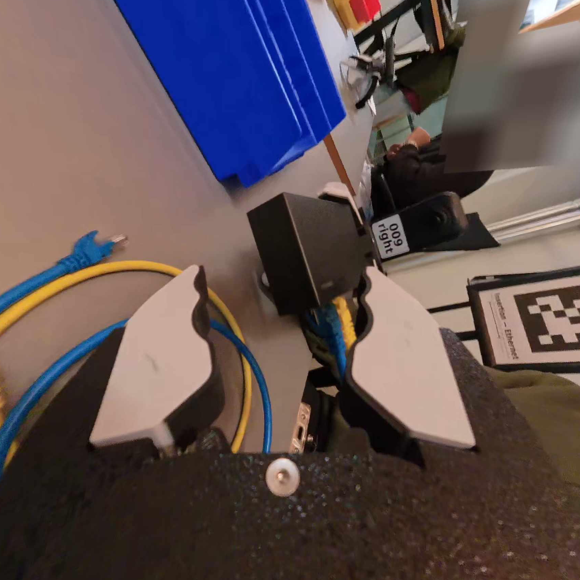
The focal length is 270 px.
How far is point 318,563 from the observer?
0.040 metres

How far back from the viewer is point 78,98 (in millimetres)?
178

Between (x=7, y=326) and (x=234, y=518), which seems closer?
(x=234, y=518)

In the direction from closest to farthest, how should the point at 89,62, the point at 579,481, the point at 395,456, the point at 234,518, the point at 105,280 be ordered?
the point at 234,518
the point at 395,456
the point at 105,280
the point at 89,62
the point at 579,481

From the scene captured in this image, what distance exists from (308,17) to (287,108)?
0.741 ft

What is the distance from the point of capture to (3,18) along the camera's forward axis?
0.498 feet

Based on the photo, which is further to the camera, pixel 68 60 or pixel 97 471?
pixel 68 60

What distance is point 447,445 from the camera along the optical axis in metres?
0.059

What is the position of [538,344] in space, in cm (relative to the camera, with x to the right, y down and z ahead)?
(53.2, 11.7, 60.1)

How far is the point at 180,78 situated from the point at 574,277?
2.772 feet

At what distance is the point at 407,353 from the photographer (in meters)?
0.080

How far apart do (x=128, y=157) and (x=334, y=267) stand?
0.575 ft

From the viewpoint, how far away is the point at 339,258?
0.150m

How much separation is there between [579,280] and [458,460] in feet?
2.723

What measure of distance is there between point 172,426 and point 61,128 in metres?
0.201

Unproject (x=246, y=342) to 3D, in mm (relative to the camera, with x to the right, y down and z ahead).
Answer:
(-42, 50, 260)

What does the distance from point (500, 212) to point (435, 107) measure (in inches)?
102.78

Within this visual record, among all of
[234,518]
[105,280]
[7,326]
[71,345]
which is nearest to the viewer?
[234,518]

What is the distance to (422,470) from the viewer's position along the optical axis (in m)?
0.051

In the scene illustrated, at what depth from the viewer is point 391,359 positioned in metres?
0.077

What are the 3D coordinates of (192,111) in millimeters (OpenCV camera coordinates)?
(-88, -160, 243)

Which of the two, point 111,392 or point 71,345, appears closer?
point 111,392

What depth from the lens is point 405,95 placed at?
258.1cm
